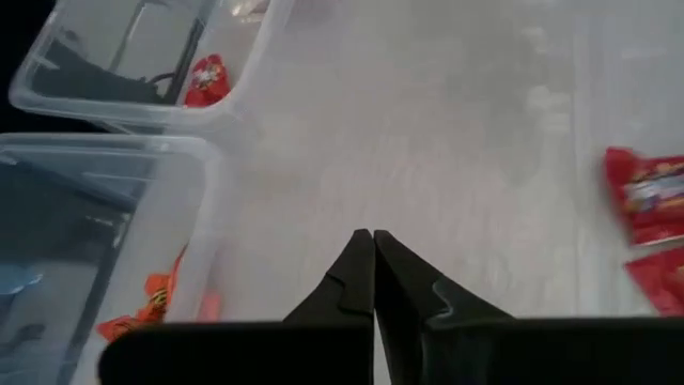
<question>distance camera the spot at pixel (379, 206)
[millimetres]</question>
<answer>about 305 millimetres</answer>
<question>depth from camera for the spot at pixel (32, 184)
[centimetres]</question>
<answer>about 31.8 centimetres</answer>
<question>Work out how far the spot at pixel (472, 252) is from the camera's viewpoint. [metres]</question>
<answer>about 0.266 metres</answer>
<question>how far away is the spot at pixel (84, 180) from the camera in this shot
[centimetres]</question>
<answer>about 33.4 centimetres</answer>
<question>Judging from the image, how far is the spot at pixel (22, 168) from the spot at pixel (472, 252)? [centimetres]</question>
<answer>about 38.9 centimetres</answer>
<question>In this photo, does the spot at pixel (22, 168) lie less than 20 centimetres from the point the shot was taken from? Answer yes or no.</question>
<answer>no</answer>
